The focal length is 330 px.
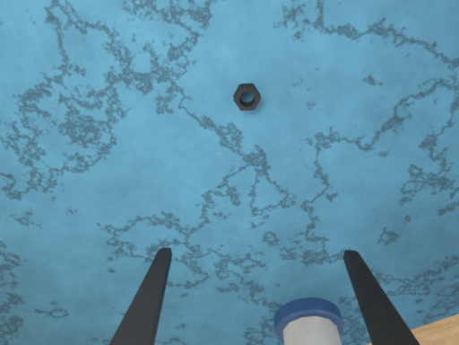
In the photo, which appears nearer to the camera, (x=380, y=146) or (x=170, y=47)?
(x=170, y=47)

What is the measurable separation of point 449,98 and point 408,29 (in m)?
0.073

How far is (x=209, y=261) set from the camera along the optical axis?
38.4cm

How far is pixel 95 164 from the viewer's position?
31.0 cm

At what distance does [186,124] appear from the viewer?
28.7 centimetres

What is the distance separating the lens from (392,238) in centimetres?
36.3

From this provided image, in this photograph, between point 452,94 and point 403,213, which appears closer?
point 452,94

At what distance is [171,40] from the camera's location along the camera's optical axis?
9.79 inches

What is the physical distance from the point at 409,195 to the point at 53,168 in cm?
34.9

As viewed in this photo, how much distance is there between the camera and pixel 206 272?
15.50 inches

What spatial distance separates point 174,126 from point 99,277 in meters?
0.230

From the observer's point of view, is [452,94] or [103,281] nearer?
[452,94]

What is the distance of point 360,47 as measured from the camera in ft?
0.823

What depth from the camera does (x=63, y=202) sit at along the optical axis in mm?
335

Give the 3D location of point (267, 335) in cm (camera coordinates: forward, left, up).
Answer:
(46.9, -5.4, -23.2)

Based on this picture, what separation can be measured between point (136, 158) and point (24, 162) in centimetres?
10.7

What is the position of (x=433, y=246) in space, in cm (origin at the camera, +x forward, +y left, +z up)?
(37.0, -22.9, -8.3)

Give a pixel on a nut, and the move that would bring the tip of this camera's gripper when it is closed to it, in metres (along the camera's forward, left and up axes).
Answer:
(249, 104), offset (0.137, -0.004, 0.088)
